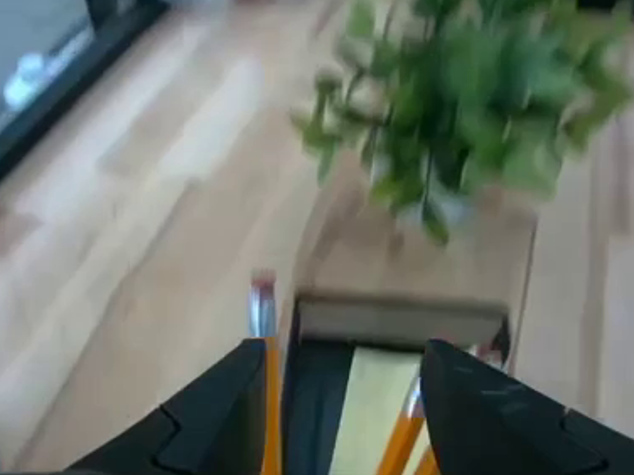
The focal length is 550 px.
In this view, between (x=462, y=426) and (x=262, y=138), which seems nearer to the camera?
(x=462, y=426)

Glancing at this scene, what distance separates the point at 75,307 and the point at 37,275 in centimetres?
3.7

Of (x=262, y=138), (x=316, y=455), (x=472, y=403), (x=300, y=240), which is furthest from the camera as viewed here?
(x=262, y=138)

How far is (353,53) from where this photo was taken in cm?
30.7

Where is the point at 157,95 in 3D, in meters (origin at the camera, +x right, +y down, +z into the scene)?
(-0.132, -0.117, 0.451)

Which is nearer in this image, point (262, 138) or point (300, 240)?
point (300, 240)

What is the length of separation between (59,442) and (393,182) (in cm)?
21.3

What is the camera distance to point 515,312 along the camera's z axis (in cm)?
32.2

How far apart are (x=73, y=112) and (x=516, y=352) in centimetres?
37.2

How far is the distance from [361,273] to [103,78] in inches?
11.45

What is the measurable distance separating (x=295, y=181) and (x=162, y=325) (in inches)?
5.56

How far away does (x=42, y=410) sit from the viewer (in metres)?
0.276

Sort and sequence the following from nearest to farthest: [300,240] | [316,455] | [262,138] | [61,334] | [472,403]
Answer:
[472,403]
[316,455]
[61,334]
[300,240]
[262,138]

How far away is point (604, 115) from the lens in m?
0.277

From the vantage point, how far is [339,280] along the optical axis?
335 millimetres

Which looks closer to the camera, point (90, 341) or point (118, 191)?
point (90, 341)

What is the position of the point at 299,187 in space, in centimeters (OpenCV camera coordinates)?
(-1.3, -3.4, 38.5)

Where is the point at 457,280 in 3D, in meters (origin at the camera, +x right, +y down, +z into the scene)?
(0.085, 0.026, 0.335)

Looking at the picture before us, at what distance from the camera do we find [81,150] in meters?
0.405

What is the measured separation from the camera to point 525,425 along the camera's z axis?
6.9cm

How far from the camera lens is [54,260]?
0.339 m

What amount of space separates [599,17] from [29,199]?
0.514 metres

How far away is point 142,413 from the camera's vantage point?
0.277 metres
